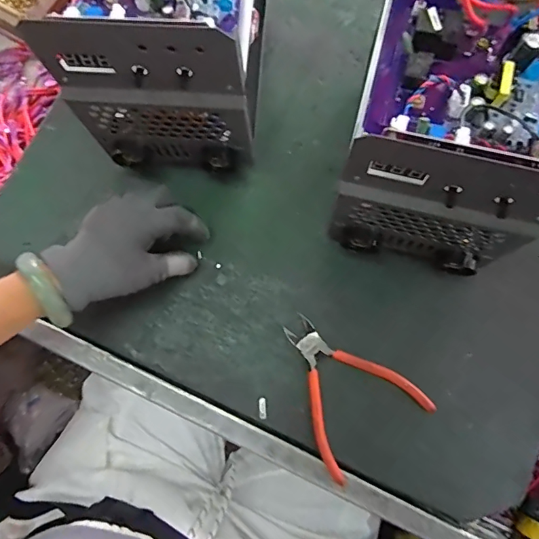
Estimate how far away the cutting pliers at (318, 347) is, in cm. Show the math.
Edge pixels: (299, 315), (342, 485)
Real size parallel to the image plane ≈ 16.2 cm
Apparent size = √((342 - 299)² + (485 - 315)²) = 175 px
Focal length ≈ 460 px
Depth = focal length × real size / apparent size = 460 × 16.2 / 175 = 42.6 cm
